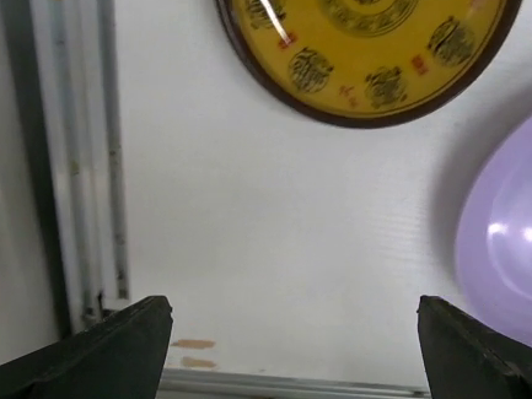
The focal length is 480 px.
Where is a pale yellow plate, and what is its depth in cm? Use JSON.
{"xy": [361, 38], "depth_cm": 24.8}
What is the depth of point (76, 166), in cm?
31.5
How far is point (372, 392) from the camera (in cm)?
38.7
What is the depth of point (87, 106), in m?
0.286
